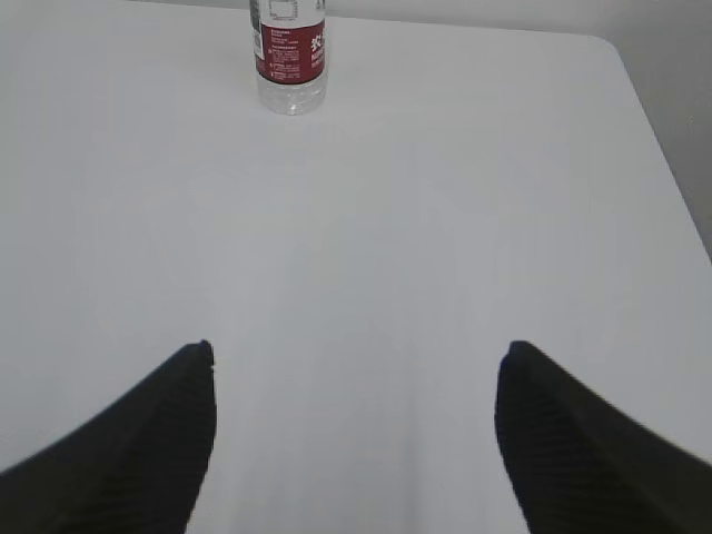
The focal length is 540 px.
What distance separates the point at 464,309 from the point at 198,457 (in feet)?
0.985

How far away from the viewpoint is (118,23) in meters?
0.575

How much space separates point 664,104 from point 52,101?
0.681m

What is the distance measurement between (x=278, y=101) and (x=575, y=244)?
283 mm

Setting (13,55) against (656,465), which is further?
(13,55)

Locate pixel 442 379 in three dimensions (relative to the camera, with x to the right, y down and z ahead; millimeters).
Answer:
(54, 86, 352)

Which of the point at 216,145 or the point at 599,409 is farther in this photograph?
the point at 216,145

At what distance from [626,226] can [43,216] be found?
1.495 feet

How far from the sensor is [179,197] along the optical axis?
1.437ft

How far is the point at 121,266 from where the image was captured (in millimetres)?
393

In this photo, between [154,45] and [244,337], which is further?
[154,45]

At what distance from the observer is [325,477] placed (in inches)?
12.24

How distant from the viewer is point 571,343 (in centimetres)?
37.4

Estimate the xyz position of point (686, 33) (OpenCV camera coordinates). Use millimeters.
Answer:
(365, -237, 611)

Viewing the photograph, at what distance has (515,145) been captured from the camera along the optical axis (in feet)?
1.633

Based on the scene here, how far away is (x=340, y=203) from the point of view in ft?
1.456

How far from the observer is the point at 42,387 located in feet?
1.098
